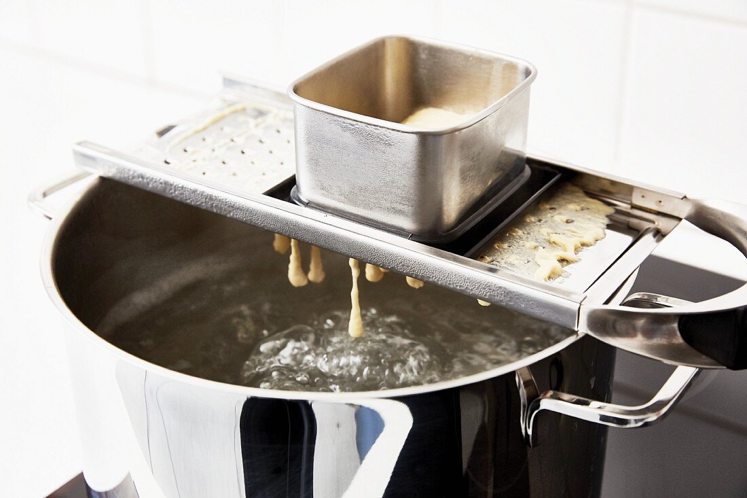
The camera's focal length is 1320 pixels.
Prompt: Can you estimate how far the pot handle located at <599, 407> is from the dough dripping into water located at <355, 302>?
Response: 15.9 centimeters

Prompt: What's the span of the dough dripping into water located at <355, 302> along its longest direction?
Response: 3.9 centimeters

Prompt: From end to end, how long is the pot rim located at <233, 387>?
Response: 21.4 centimeters

